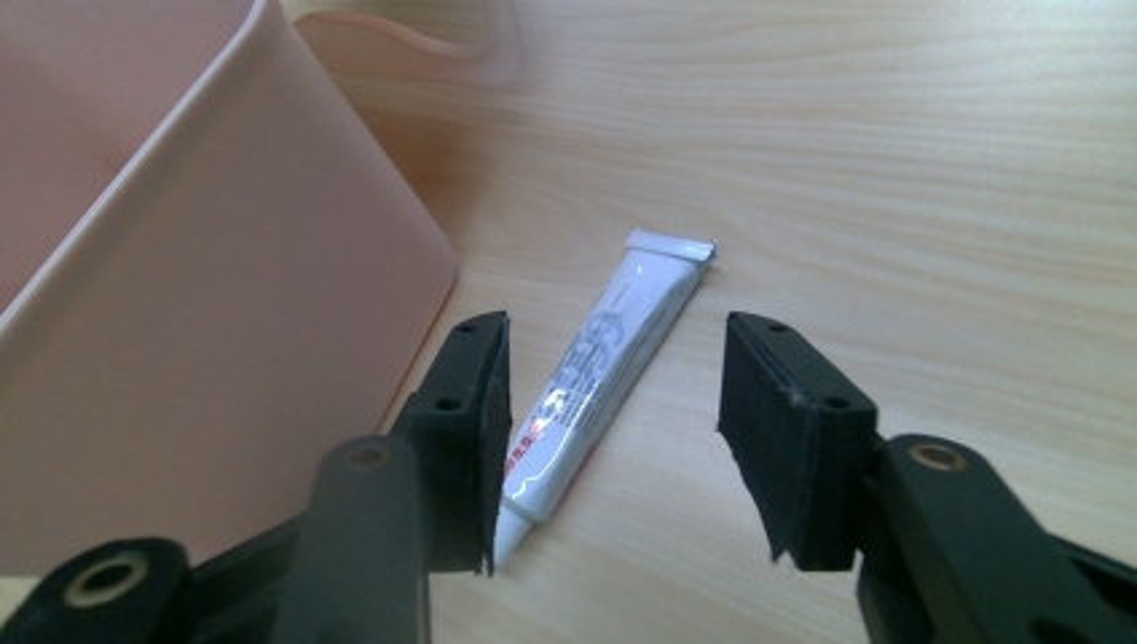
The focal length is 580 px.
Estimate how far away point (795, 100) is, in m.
0.23
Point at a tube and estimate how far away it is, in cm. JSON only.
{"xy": [602, 387], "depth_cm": 18.9}
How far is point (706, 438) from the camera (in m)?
0.19
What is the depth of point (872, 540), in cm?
7.2
